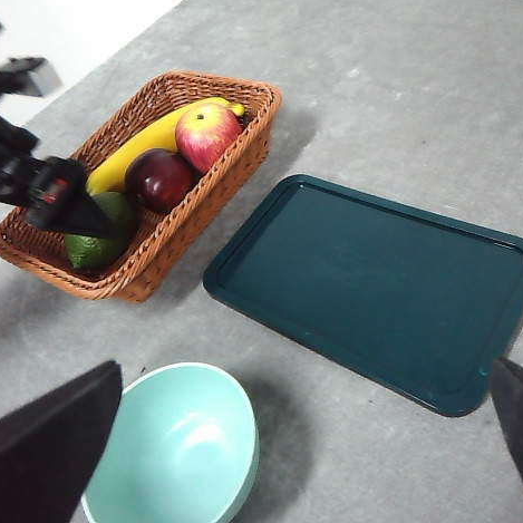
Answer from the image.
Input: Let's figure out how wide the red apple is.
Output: 6.7 cm.
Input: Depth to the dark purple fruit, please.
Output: 49.0 cm.
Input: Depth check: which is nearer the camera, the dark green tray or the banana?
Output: The dark green tray.
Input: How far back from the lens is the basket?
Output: 48.4 cm.
